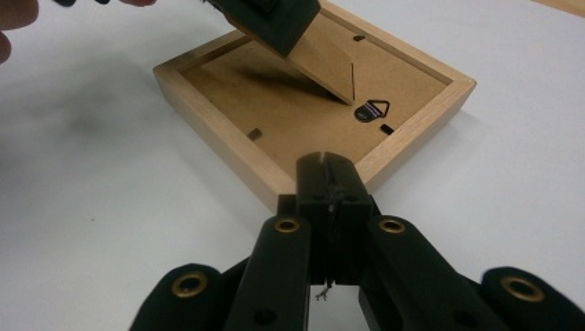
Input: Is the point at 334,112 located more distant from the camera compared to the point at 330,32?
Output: No
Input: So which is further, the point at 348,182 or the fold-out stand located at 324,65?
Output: The fold-out stand located at 324,65, it's more distant.
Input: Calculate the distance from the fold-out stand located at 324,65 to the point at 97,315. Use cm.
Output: Approximately 14.1cm.
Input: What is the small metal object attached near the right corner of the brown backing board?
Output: A triangular hanging ring
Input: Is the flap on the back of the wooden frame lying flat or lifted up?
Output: The flap is lifted up at an angle.
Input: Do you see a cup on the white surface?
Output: No, there is no cup.
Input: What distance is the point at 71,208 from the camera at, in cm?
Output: That's 14.3cm.
